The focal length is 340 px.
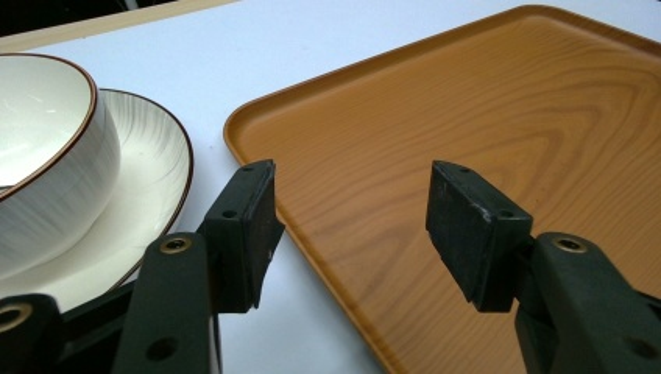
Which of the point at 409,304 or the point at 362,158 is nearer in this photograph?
the point at 409,304

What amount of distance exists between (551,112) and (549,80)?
1.93 inches

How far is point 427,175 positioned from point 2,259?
202 millimetres

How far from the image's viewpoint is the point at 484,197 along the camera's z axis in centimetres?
8.5

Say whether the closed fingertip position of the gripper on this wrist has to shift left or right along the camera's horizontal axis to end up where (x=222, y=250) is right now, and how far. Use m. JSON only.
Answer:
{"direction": "left", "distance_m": 0.035}

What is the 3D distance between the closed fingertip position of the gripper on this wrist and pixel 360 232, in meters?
0.074

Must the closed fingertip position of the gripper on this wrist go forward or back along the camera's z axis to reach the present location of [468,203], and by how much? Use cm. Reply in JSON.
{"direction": "back", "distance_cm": 2.7}

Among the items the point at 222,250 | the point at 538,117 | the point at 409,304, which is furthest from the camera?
the point at 538,117

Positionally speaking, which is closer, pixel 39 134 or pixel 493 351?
pixel 493 351

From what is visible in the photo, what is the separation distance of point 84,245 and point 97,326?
0.444ft

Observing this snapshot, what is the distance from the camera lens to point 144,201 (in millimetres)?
189

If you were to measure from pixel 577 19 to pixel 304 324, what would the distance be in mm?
409

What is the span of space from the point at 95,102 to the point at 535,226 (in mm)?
224

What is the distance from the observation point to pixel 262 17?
0.353 meters

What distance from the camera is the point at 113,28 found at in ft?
1.089

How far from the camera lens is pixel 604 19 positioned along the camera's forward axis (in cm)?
36.8

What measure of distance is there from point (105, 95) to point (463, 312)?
0.243 m

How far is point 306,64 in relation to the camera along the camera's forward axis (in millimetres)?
295

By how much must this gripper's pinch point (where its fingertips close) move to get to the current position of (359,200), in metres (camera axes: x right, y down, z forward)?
(0.007, 0.006, 0.085)

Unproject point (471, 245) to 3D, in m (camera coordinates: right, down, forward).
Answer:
(0.035, 0.014, 0.084)

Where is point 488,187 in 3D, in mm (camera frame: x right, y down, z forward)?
(42, 0, 90)

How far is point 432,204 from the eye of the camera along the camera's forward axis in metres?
0.109

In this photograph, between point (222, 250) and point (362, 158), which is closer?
point (222, 250)

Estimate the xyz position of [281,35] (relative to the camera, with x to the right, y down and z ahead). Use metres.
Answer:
(-0.048, -0.149, 0.329)

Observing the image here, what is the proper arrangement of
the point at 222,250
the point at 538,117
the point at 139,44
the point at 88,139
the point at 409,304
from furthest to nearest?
the point at 139,44
the point at 538,117
the point at 409,304
the point at 88,139
the point at 222,250

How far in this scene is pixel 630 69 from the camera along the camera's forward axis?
0.297 m

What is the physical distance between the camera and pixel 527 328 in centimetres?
7.1
